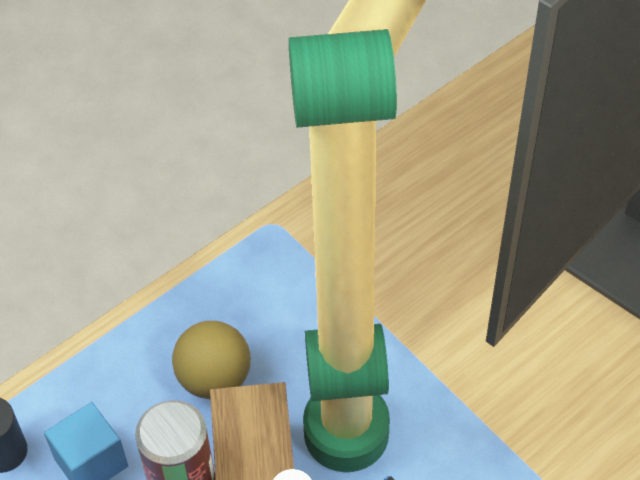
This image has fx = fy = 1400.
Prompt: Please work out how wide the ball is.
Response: Maybe 2.6 inches.

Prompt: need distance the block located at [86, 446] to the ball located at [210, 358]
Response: Looks like 4.8 inches.

